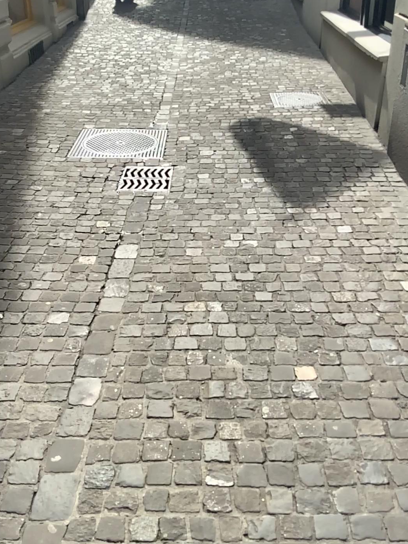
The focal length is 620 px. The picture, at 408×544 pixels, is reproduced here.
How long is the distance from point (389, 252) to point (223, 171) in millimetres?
1627

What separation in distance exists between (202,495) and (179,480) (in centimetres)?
9

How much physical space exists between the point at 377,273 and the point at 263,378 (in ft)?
3.57

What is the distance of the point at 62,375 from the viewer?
8.23ft

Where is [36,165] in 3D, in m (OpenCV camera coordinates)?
(-1.29, -0.82, 4.69)

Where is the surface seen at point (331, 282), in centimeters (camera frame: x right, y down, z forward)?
(65, 5, 317)

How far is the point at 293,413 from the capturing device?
231 cm

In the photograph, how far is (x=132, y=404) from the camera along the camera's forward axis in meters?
2.35

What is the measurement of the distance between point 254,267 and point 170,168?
1.66 m

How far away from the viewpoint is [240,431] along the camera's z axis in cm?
223

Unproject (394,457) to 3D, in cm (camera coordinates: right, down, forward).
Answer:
(63, 61, 211)

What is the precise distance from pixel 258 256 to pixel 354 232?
668mm

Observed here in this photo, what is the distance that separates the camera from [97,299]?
3.04 metres

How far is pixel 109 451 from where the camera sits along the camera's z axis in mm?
2138

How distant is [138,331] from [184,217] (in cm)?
129

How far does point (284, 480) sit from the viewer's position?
203 centimetres

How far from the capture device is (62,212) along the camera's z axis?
3.98 m

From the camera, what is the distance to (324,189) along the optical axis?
14.3 feet
